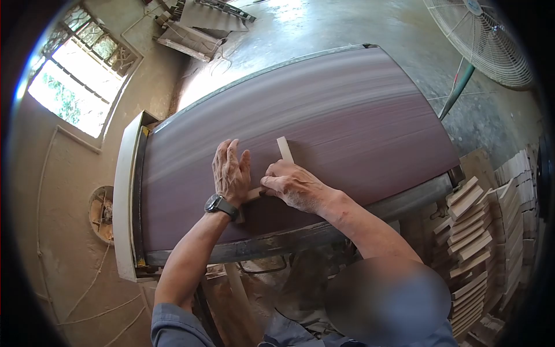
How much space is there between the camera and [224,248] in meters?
0.370

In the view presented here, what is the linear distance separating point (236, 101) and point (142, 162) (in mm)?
458

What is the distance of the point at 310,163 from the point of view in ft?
1.246

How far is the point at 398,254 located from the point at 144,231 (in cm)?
68.4

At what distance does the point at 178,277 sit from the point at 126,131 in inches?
32.88

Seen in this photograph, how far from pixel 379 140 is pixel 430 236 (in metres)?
0.345

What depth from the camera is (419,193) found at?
297 millimetres

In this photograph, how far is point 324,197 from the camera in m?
0.283

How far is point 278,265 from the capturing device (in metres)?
1.054

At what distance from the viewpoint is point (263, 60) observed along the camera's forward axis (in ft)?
5.813

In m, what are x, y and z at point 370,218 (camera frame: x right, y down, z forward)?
(0.141, 0.066, 0.248)

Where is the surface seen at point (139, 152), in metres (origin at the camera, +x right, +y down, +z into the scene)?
(-0.570, -0.098, 0.546)

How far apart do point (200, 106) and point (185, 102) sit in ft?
6.062

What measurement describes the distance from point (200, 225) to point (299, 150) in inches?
10.17

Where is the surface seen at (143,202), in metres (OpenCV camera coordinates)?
(-0.485, 0.091, 0.481)

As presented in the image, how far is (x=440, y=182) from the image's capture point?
0.931 feet

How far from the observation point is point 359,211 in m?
0.264

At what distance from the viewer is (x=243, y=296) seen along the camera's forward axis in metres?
0.881
